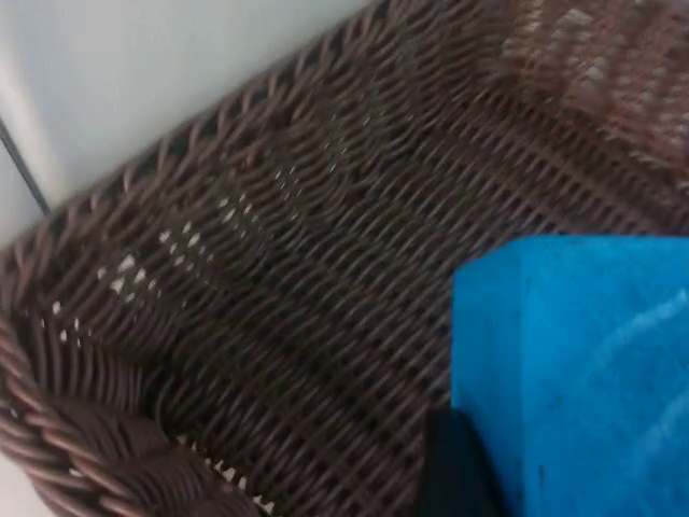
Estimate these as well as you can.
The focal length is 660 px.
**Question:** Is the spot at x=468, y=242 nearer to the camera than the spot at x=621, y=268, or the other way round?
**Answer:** the spot at x=621, y=268

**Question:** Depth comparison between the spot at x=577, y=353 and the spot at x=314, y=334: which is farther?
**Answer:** the spot at x=314, y=334

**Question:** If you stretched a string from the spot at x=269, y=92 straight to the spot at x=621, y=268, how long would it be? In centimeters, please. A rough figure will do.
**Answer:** 16 centimeters

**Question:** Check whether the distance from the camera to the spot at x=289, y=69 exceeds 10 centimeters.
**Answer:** yes

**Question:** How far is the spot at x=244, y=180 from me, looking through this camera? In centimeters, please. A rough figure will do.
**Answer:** 23 centimeters

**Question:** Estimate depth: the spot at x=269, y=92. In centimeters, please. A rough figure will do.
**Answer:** 22 centimeters

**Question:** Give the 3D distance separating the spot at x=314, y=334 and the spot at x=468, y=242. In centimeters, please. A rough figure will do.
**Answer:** 7 centimeters

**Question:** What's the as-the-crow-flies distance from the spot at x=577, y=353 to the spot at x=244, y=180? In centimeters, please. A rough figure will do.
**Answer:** 16 centimeters

